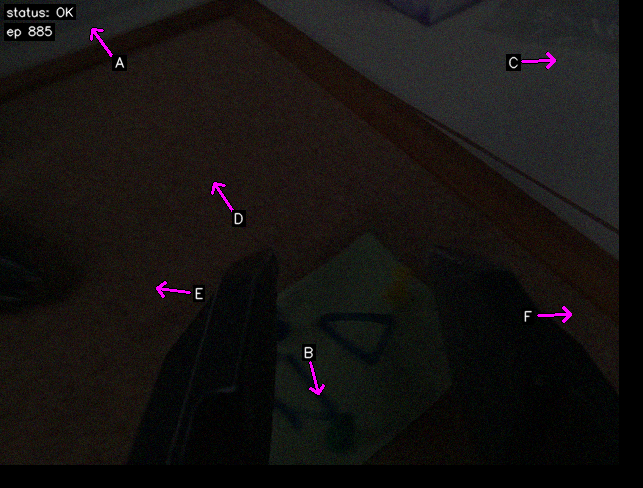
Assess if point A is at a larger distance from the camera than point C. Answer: yes
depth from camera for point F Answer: 12.3 cm
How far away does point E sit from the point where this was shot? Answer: 13.5 cm
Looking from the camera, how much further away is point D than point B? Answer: 5.0 cm
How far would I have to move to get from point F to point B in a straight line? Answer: 7.7 cm
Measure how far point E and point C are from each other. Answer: 21.7 cm
